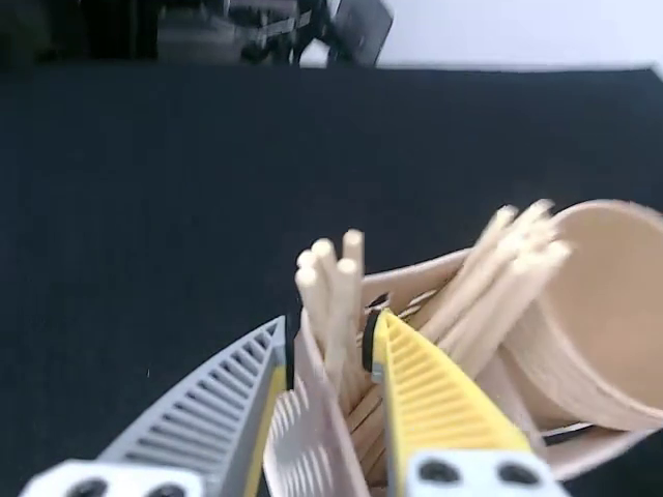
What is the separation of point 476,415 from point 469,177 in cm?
37.8

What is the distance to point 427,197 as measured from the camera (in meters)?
0.41

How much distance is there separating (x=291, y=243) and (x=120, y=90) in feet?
0.61

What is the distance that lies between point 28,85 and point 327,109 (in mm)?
239

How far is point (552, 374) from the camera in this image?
162mm

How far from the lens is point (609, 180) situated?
0.49 meters

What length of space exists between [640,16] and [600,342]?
71.7 centimetres

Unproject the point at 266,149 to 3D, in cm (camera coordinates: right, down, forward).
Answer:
(-4.4, -7.6, 38.6)

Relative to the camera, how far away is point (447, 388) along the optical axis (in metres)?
0.10

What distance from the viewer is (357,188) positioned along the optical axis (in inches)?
15.51

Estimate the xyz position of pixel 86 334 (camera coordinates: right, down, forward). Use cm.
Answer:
(-13.9, 5.5, 28.2)

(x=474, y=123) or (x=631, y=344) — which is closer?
(x=631, y=344)

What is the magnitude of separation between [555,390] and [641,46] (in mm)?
759

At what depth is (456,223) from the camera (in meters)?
0.41

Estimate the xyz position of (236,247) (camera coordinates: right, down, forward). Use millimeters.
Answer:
(-59, 4, 335)

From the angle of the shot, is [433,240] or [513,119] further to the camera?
[513,119]

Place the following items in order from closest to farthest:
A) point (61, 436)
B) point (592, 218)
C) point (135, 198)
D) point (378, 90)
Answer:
point (592, 218) → point (61, 436) → point (135, 198) → point (378, 90)

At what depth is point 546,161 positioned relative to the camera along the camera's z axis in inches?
18.77

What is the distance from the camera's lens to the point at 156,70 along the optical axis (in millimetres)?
397

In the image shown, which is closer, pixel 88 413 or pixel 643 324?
pixel 643 324

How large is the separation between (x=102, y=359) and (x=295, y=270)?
13.5 centimetres

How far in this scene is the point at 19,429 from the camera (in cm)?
24.9

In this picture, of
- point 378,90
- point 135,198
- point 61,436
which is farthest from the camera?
point 378,90
